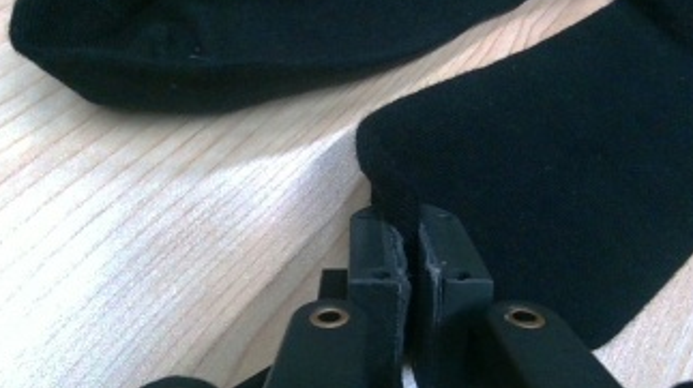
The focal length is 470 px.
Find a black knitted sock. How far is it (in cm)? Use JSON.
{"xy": [601, 144], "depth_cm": 13.2}
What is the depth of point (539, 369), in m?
0.061
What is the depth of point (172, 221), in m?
0.107
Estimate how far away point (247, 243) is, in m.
0.108
